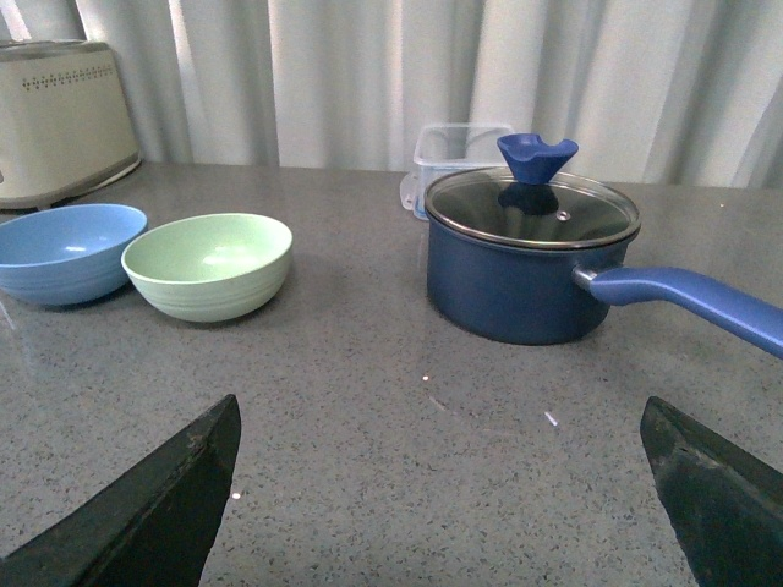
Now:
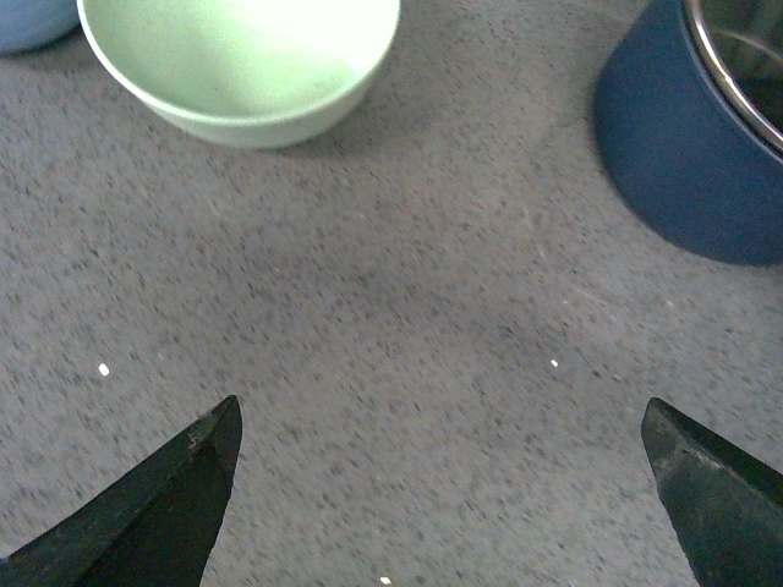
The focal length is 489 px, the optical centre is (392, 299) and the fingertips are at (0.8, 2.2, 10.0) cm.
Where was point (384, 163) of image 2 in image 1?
[295, 328]
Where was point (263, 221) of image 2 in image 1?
[210, 361]
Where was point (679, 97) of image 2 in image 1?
[456, 251]
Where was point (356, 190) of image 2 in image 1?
[275, 341]
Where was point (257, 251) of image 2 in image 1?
[203, 375]
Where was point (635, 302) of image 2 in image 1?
[477, 372]
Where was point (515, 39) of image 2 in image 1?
[378, 272]
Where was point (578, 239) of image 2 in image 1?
[429, 346]
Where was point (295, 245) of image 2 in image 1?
[231, 370]
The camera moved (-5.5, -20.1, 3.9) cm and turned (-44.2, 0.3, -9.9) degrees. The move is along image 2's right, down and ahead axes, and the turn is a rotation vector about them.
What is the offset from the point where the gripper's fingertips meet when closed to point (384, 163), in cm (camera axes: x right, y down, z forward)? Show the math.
Match in image 1: (295, 328)
Lens distortion: small
Corrected for the turn = (295, 328) rotated by (44.2, -0.3, 9.9) degrees = (296, -149)
Disparity in y = -149 - 163 = -312 px
Pixels from centre = -149 - 299 = -448 px
Depth = (focal length * move down - pixels from centre * move ahead) / disparity = (489 * (-20.1) - (-448) * 3.9) / (-312) = (-9828.9 - (-1747.2)) / (-312) = -8081.7 / (-312) = 25.9 cm
Right of the camera = (x - centre x) * depth / focal length = (384 - 392) * 25.9 / 489 = -0.4 cm
Down from the camera = (y - centre y) * depth / focal length = (163 - 299) * 25.9 / 489 = -7.2 cm
Offset = (right, down, depth) - fingertips = (-0.4, -7.2, 25.9) - (0.8, 2.2, 10.0) = (-1.2, -9.4, 15.9) cm
Would closing now pinch that exact spot? no
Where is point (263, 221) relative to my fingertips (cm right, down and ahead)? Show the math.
Match in image 1: (210, 361)
Lens distortion: small
Corrected for the turn = (210, 361) rotated by (44.2, -0.3, 9.9) degrees = (186, -116)
Disparity in y = -116 - 221 = -337 px
Pixels from centre = -116 - 299 = -415 px
Depth = (focal length * move down - pixels from centre * move ahead) / disparity = (489 * (-20.1) - (-415) * 3.9) / (-337) = (-9828.9 - (-1618.5)) / (-337) = -8210.4 / (-337) = 24.4 cm
Right of the camera = (x - centre x) * depth / focal length = (263 - 392) * 24.4 / 489 = -6.4 cm
Down from the camera = (y - centre y) * depth / focal length = (221 - 299) * 24.4 / 489 = -3.9 cm
Offset = (right, down, depth) - fingertips = (-6.4, -3.9, 24.4) - (0.8, 2.2, 10.0) = (-7.2, -6.1, 14.4) cm
Would closing now pinch that exact spot? no
